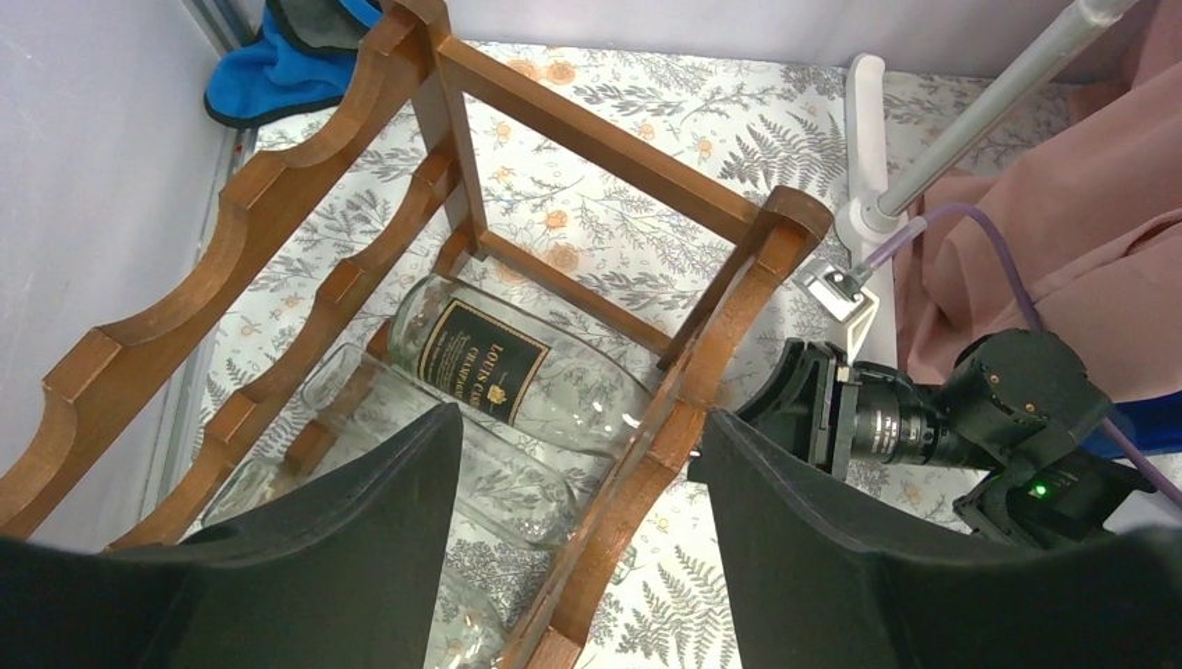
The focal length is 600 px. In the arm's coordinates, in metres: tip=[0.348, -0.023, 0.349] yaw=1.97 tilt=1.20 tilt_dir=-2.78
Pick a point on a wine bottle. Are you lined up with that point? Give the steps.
Wine bottle: at (519, 370)
Where the gripper would land if lowered straight down: (556, 505)
Gap right in the picture ≈ -0.028 m
Gap up in the picture ≈ 0.077 m
Picture right, in the arm's axes = (cos(yaw), sin(yaw)) = (cos(1.97), sin(1.97)) = (-0.389, 0.921)
Picture up, in the arm's axes = (-sin(yaw), cos(yaw)) = (-0.921, -0.389)
Move = gap right × picture right + gap up × picture up = -0.028 × (-0.389, 0.921) + 0.077 × (-0.921, -0.389) = (-0.060, -0.056) m
New position = tip + move = (0.348, -0.023) + (-0.060, -0.056) = (0.288, -0.079) m
Distance to move = √((-0.060)² + (-0.056)²) = 0.082 m
Lined up (within 0.02 m)? 0.082 ≥ 0.02, so no
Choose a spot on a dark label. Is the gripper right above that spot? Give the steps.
Dark label: at (481, 358)
Where the gripper would land if lowered straight down: (556, 505)
Gap right in the picture ≈ -0.052 m
Gap up in the picture ≈ 0.085 m
Picture right, in the arm's axes = (cos(yaw), sin(yaw)) = (cos(1.97), sin(1.97)) = (-0.389, 0.921)
Picture up, in the arm's axes = (-sin(yaw), cos(yaw)) = (-0.921, -0.389)
Move = gap right × picture right + gap up × picture up = -0.052 × (-0.389, 0.921) + 0.085 × (-0.921, -0.389) = (-0.058, -0.081) m
New position = tip + move = (0.348, -0.023) + (-0.058, -0.081) = (0.290, -0.104) m
Distance to move = √((-0.058)² + (-0.081)²) = 0.100 m
Lined up (within 0.02 m)? 0.100 ≥ 0.02, so no
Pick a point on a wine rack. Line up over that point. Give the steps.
Wine rack: at (420, 68)
Where the gripper would land if lowered straight down: (556, 505)
Gap right in the picture ≈ -0.076 m
Gap up in the picture ≈ 0.190 m
Picture right, in the arm's axes = (cos(yaw), sin(yaw)) = (cos(1.97), sin(1.97)) = (-0.389, 0.921)
Picture up, in the arm's axes = (-sin(yaw), cos(yaw)) = (-0.921, -0.389)
Move = gap right × picture right + gap up × picture up = -0.076 × (-0.389, 0.921) + 0.190 × (-0.921, -0.389) = (-0.145, -0.144) m
New position = tip + move = (0.348, -0.023) + (-0.145, -0.144) = (0.203, -0.167) m
Distance to move = √((-0.145)² + (-0.144)²) = 0.204 m
Lined up before the move (within 0.02 m)? 0.204 ≥ 0.02, so no
